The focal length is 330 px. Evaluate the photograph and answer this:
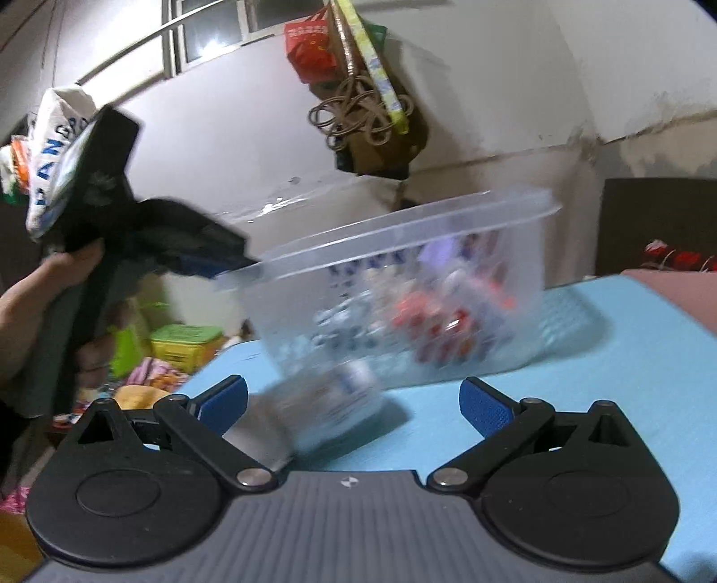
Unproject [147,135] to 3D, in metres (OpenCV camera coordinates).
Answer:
(-0.846, -0.674, 1.043)

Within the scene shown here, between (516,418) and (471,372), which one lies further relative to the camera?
(471,372)

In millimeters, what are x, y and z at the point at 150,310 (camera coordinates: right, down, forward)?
(-843, 40, 1195)

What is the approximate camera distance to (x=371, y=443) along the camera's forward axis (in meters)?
0.209

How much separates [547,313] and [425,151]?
2.966ft

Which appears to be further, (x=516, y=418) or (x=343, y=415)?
(x=343, y=415)

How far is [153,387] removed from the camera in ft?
2.978

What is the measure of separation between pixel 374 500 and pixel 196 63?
152.0cm

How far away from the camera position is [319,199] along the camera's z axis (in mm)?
1095

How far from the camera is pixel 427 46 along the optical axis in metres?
0.934

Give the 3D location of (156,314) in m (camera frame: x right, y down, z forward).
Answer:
(-0.826, 0.057, 1.212)

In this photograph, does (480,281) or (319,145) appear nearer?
(480,281)

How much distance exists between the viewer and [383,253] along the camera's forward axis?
0.213 metres

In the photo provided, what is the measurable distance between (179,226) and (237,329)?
1118 millimetres

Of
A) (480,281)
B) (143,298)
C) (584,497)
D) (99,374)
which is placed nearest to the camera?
(584,497)

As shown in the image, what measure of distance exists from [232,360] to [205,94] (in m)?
1.107

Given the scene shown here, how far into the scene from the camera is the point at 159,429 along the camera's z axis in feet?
0.248

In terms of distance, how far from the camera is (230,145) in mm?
1055

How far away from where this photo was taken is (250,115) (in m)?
1.025

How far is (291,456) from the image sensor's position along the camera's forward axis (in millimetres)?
183

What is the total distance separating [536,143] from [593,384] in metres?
1.151

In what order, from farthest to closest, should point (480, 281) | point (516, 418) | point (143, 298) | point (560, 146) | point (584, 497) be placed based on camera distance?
point (143, 298)
point (560, 146)
point (480, 281)
point (516, 418)
point (584, 497)

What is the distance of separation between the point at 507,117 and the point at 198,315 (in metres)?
1.395
